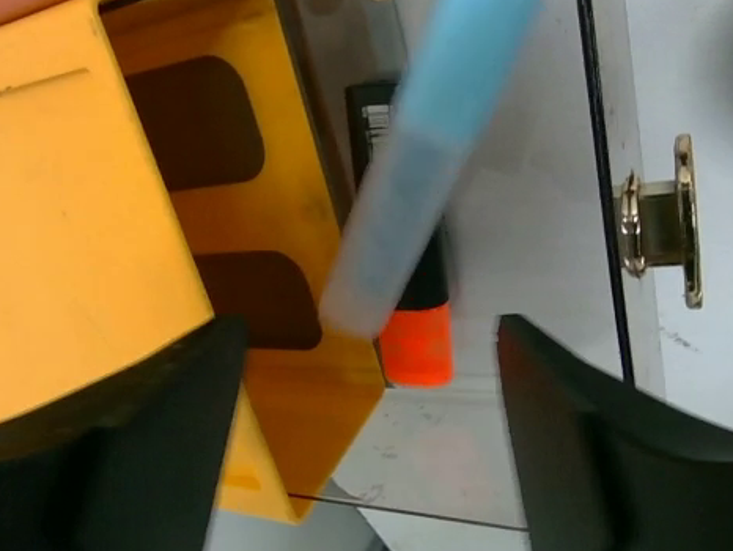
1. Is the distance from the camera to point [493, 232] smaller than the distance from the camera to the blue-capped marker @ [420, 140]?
no
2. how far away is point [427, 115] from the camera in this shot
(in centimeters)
It's roughly 16.2 centimeters from the lens.
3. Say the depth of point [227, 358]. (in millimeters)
It's roughly 136 millimeters from the lens.
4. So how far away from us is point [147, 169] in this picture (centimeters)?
Roughly 15.6 centimeters.
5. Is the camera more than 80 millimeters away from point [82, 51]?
yes
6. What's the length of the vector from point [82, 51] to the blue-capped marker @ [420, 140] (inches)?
Best guess: 3.4 inches.
